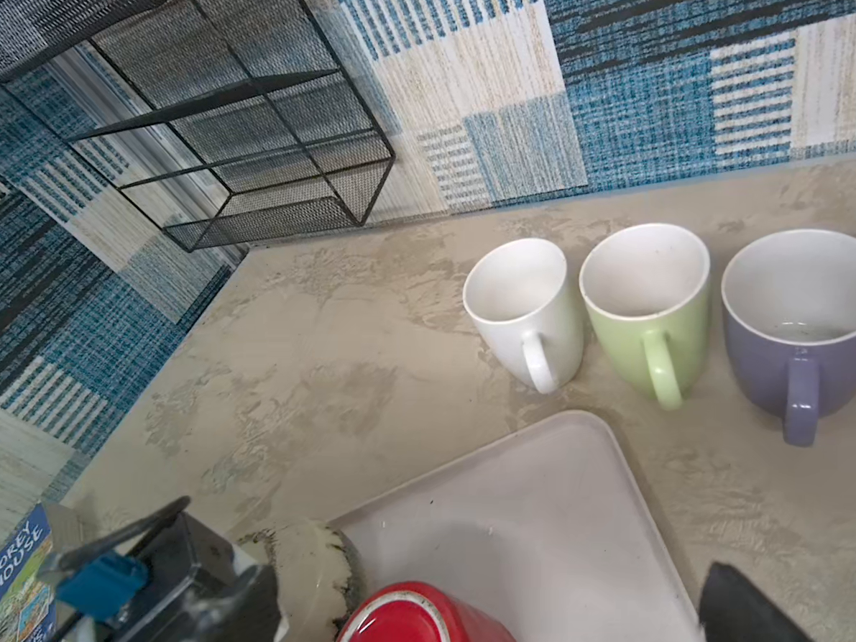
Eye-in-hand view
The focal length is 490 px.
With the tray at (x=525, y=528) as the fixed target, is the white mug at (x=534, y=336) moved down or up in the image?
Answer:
down
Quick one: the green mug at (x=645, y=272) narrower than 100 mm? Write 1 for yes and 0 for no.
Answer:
1
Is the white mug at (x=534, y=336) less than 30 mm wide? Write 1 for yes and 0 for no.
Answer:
0
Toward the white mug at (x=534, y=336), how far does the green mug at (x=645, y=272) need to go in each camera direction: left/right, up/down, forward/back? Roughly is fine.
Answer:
left 84 mm; down 43 mm; back 24 mm
